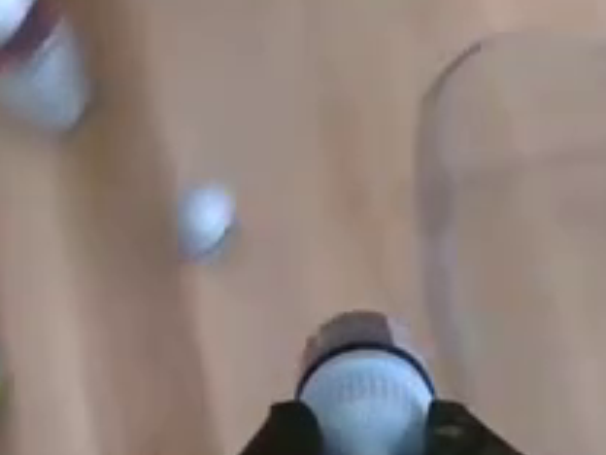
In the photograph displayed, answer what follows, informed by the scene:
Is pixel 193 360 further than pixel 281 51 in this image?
No

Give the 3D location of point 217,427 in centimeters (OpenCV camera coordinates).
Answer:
(-3.1, 7.3, 33.8)

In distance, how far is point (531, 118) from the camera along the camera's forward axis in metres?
0.376

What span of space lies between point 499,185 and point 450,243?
0.031 meters

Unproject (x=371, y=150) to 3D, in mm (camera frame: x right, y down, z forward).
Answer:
(26, -29, 368)

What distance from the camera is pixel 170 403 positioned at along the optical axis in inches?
13.36

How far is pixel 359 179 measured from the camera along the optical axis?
365 millimetres

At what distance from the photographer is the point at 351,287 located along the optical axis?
1.163ft

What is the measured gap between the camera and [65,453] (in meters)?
0.332

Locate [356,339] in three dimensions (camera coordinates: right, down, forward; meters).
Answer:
(0.007, 0.015, 0.129)

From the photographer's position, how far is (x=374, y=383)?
4.31 inches

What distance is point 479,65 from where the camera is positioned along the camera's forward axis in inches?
14.94

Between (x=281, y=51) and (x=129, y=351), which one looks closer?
(x=129, y=351)

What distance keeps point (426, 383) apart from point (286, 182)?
25.3cm

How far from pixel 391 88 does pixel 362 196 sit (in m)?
0.045

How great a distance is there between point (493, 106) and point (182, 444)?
17.7 cm

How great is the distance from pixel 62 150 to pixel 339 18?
12.0 centimetres

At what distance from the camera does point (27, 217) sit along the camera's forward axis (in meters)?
0.352

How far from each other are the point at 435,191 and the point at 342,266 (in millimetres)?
47

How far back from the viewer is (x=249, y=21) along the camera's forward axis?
1.235ft
